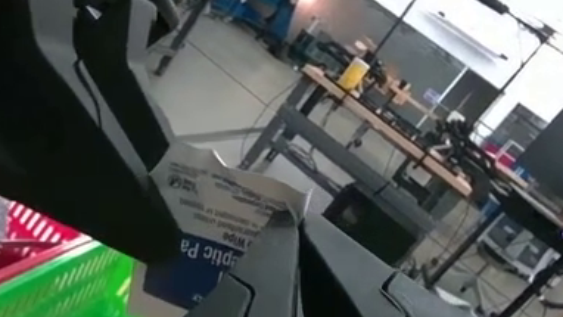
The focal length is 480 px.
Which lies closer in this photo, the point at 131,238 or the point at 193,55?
the point at 131,238

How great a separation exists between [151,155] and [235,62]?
470.6cm

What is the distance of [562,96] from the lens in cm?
387.5

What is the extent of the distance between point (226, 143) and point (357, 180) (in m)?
1.01

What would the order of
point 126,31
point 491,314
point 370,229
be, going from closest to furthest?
point 126,31, point 370,229, point 491,314

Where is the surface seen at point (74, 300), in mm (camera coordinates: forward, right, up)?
(295, -130, -89)

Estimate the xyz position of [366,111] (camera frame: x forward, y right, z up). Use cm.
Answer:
(286.5, 50.0, 28.1)

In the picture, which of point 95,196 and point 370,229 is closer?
point 95,196

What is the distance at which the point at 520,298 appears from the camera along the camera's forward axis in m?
3.03

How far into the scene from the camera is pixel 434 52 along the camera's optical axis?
4153 mm

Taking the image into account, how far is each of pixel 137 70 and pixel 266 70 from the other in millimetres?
4711

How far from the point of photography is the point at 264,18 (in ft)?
15.90

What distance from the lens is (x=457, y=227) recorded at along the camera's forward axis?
3.53 meters

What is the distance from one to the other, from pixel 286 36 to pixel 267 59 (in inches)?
12.16

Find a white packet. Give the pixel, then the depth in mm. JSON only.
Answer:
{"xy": [212, 211], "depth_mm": 134}

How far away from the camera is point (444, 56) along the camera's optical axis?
4142mm

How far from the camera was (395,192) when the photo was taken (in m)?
2.83

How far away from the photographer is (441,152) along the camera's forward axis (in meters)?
3.22
